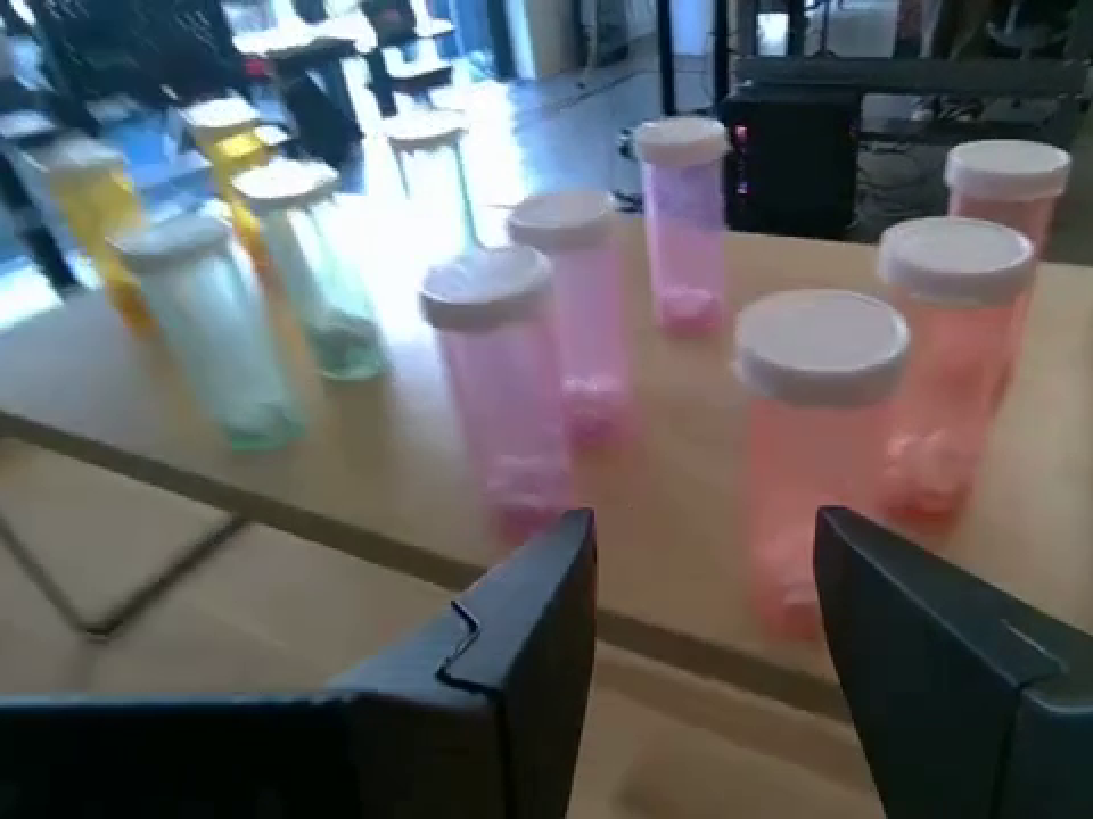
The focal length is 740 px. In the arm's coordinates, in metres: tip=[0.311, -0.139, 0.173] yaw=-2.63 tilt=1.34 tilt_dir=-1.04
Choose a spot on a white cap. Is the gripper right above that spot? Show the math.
White cap: pixel (823, 340)
Where the gripper would land: (730, 710)
Gap right in the picture ≈ 0.018 m
Gap up in the picture ≈ 0.018 m
Picture right, in the arm's axes = (cos(yaw), sin(yaw)) = (cos(-2.63), sin(-2.63)) = (-0.872, -0.490)
Picture up, in the arm's axes = (-sin(yaw), cos(yaw)) = (0.490, -0.872)
Move = gap right × picture right + gap up × picture up = 0.018 × (-0.872, -0.490) + 0.018 × (0.490, -0.872) = (-0.007, -0.025) m
Goal = tip + move = (0.311, -0.139) + (-0.007, -0.025) = (0.304, -0.164) m
Distance to move = √((-0.007)² + (-0.025)²) = 0.026 m
Lined up (within 0.02 m)? 0.026 ≥ 0.02, so no
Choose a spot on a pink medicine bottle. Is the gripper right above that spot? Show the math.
Pink medicine bottle: pixel (565, 224)
Where the gripper would land: (730, 710)
Gap right in the picture ≈ -0.027 m
Gap up in the picture ≈ 0.078 m
Picture right, in the arm's axes = (cos(yaw), sin(yaw)) = (cos(-2.63), sin(-2.63)) = (-0.872, -0.490)
Picture up, in the arm's axes = (-sin(yaw), cos(yaw)) = (0.490, -0.872)
Move = gap right × picture right + gap up × picture up = -0.027 × (-0.872, -0.490) + 0.078 × (0.490, -0.872) = (0.062, -0.055) m
Goal = tip + move = (0.311, -0.139) + (0.062, -0.055) = (0.373, -0.194) m
Distance to move = √(0.062² + (-0.055)²) = 0.083 m
Lined up (within 0.02 m)? 0.083 ≥ 0.02, so no
